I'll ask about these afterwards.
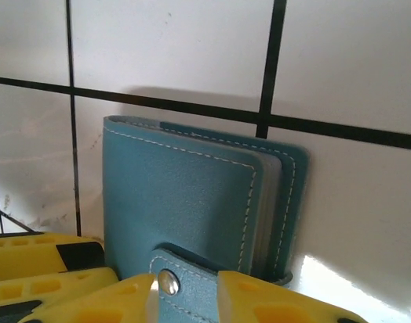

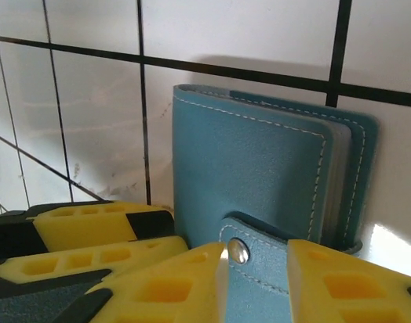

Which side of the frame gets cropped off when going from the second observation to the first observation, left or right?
left
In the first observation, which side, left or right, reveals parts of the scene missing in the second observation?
right
